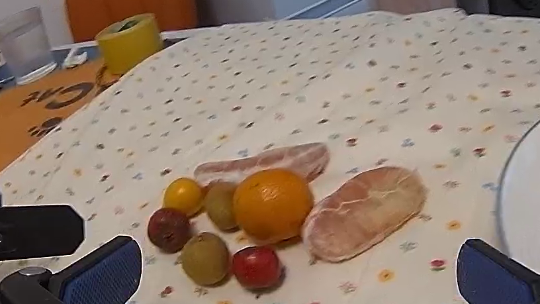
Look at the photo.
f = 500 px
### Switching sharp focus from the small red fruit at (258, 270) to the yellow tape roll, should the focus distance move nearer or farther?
farther

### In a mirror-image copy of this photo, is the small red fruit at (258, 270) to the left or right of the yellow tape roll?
left

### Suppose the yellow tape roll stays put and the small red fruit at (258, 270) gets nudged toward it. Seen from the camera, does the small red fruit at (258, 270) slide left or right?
left

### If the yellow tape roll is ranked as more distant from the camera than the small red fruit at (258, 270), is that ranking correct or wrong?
correct

